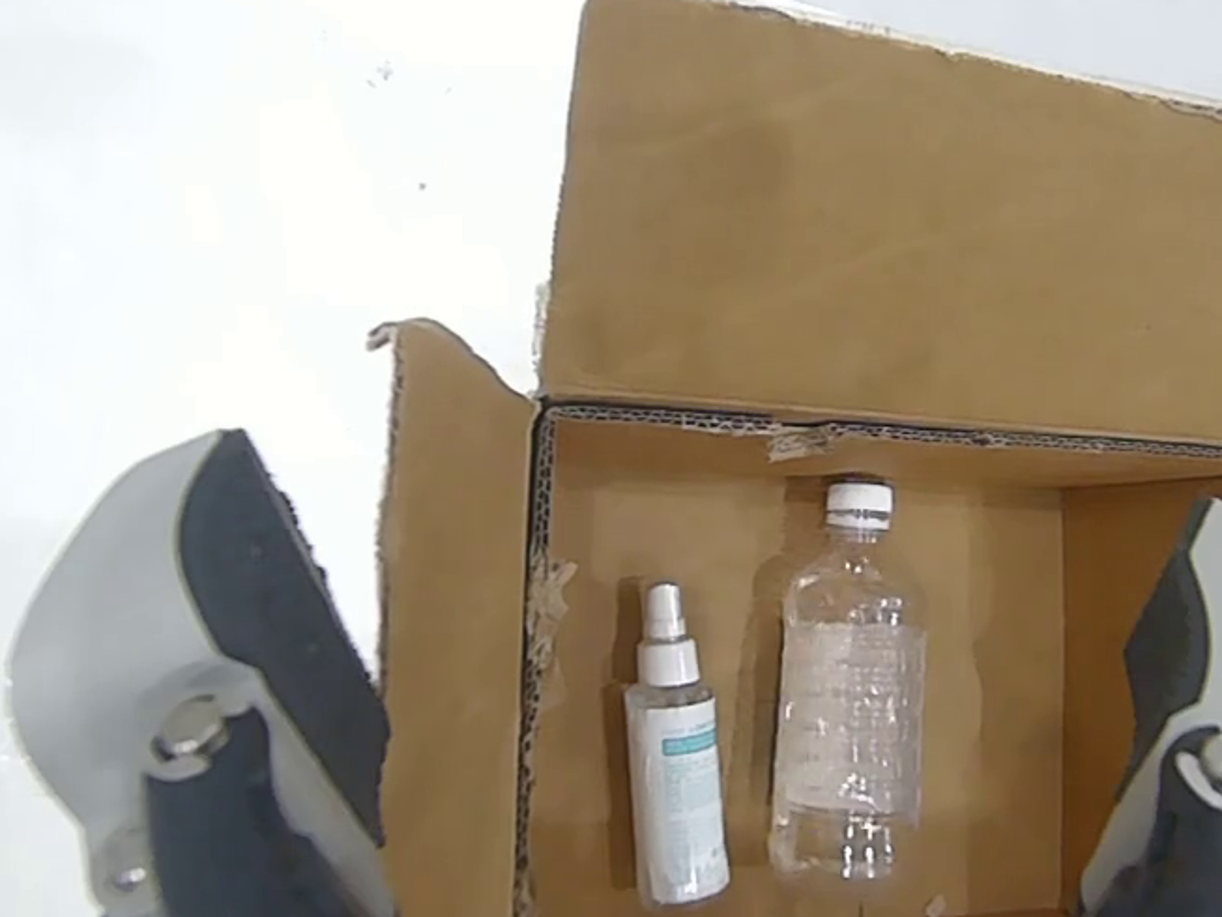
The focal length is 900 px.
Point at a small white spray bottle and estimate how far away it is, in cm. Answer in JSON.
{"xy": [674, 758], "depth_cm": 38.0}
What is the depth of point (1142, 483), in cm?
42.7
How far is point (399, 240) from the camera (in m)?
0.40
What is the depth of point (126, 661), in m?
0.08
